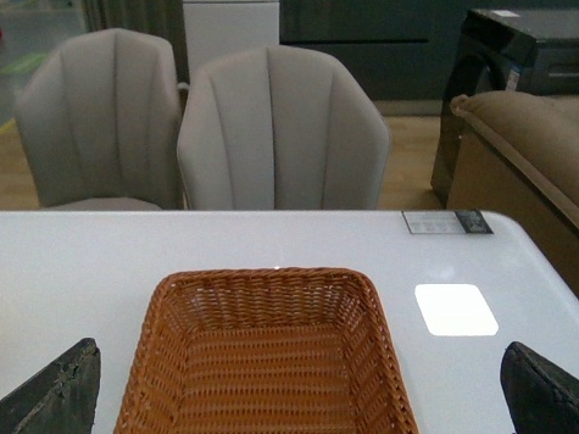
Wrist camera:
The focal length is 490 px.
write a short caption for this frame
An empty brown woven basket sits on a white table with grey upholstered chairs behind it.

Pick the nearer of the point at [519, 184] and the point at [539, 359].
the point at [539, 359]

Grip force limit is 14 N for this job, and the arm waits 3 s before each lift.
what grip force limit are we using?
The grip force limit is 14 N.

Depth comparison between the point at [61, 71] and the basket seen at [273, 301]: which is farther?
the point at [61, 71]

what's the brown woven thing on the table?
a basket

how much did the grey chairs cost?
I can't tell what the chairs cost from a photo.

